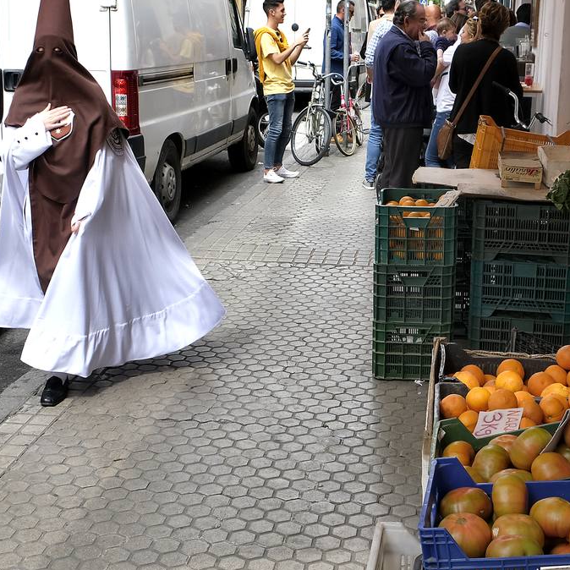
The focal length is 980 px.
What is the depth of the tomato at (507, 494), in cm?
256.1
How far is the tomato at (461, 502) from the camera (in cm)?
256.2
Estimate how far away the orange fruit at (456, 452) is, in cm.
298.0
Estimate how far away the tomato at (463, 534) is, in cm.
239.6
